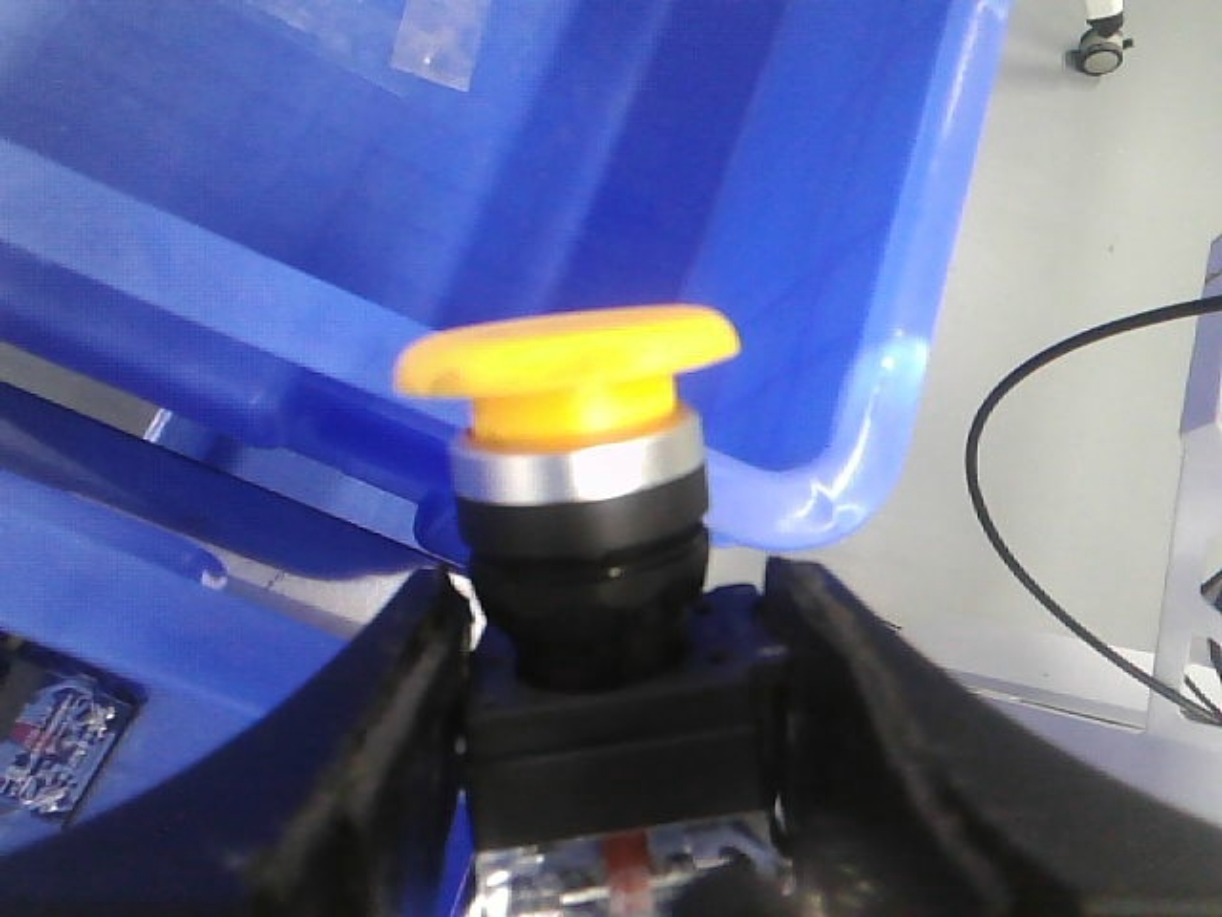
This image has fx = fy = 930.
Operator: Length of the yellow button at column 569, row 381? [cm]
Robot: 3.0
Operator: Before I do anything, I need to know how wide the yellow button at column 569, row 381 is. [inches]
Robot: 0.6
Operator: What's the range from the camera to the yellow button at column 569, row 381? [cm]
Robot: 9.2
